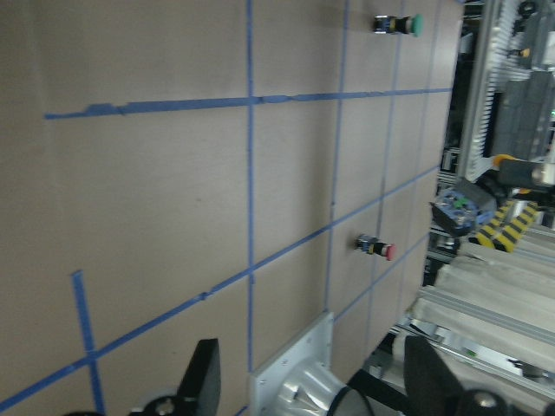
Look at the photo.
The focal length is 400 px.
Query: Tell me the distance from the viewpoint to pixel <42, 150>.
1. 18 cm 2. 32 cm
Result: 2
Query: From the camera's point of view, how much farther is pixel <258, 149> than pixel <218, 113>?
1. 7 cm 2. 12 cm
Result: 1
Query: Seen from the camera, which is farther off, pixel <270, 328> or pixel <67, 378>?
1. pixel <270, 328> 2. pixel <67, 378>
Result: 1
